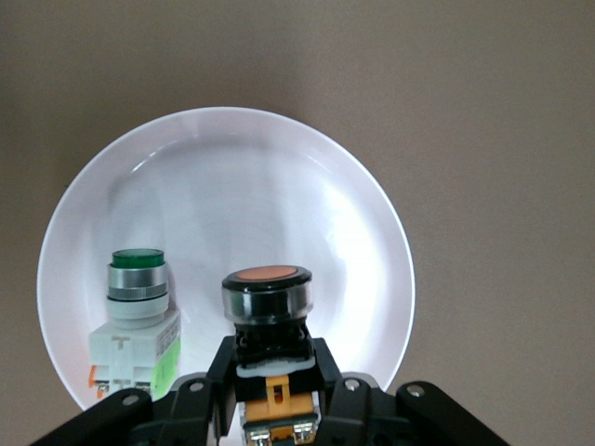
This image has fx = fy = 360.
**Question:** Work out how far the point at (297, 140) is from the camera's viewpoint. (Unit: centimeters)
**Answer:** 17.7 cm

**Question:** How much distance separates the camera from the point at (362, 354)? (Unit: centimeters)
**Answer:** 19.3 cm

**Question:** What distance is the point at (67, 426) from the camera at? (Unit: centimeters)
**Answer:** 9.7 cm

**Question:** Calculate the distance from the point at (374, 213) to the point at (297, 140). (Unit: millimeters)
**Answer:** 53 mm

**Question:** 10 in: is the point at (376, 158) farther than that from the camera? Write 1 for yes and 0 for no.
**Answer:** 0

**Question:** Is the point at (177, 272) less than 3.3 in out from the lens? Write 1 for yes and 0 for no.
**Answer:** 0

